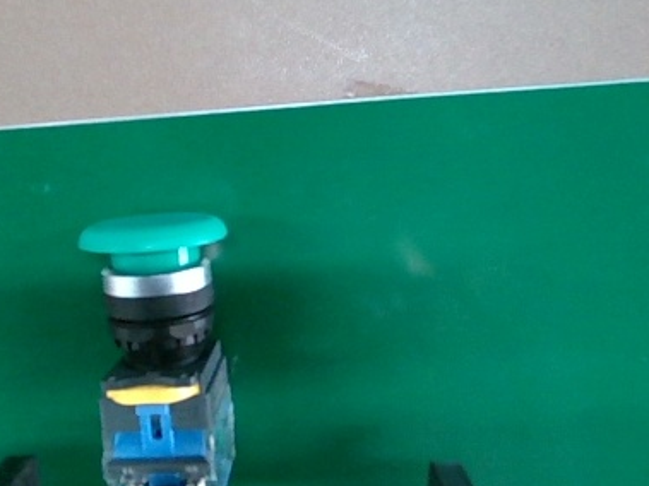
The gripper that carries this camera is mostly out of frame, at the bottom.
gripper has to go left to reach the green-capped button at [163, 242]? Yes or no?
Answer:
Yes.
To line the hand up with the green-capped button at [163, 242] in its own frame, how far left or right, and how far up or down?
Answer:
20 mm to the left; 57 mm up.
